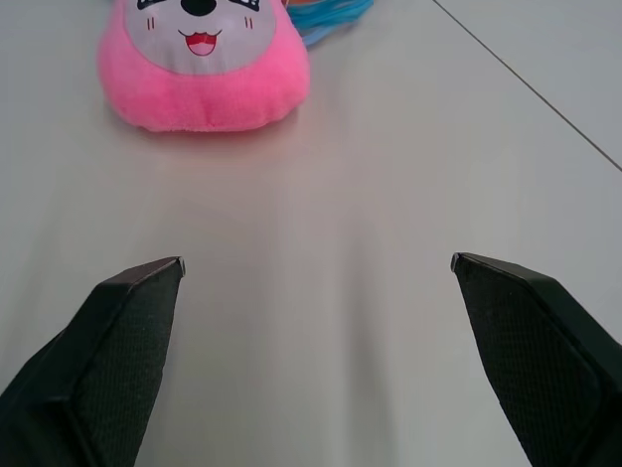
- distance camera to the spot at pixel (x=528, y=363) (cm): 7.2
- camera range to the spot at pixel (x=280, y=394) (cm): 14.7
- distance between the spot at pixel (x=517, y=81) and the spot at pixel (x=352, y=249) (cm): 17.5
- measured depth of the spot at pixel (x=183, y=110) (cm): 18.3
- the spot at pixel (x=517, y=81) distance to camera (cm): 25.8
- more distant of the spot at pixel (x=352, y=249) / the spot at pixel (x=594, y=335): spot at pixel (x=352, y=249)
- depth reading for the spot at pixel (x=255, y=385) (cm): 14.7
